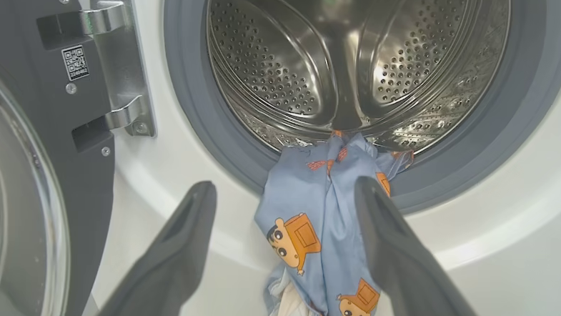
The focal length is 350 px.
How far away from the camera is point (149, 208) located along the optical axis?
1.161ft

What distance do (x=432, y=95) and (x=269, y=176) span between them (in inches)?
17.90

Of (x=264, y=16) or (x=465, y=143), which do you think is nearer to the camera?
(x=465, y=143)

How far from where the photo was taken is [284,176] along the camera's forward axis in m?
0.35

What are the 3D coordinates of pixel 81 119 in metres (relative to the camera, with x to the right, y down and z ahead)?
(-0.141, -0.028, 0.251)

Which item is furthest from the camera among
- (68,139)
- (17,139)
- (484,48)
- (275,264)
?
(484,48)

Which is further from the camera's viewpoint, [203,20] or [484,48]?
[484,48]

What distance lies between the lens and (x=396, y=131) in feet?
2.22

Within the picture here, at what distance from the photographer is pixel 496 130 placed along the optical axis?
1.064 feet

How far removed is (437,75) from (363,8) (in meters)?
0.19

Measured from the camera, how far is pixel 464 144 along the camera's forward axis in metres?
0.36

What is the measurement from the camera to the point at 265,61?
672 mm

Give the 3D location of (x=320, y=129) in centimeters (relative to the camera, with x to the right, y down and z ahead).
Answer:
(8.2, -6.0, 72.3)

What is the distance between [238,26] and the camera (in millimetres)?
641

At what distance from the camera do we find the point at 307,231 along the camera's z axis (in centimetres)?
33.8

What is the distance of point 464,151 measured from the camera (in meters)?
0.35

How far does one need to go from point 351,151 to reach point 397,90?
0.36 meters

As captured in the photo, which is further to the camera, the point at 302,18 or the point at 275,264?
the point at 302,18

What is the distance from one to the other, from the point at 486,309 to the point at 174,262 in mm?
461

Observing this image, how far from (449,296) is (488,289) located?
412 mm

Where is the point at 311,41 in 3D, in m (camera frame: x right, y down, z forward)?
(0.056, -0.210, 0.626)

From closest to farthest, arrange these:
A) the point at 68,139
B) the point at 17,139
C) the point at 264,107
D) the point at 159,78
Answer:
the point at 17,139 < the point at 68,139 < the point at 159,78 < the point at 264,107

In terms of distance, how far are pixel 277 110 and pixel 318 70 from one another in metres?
0.12
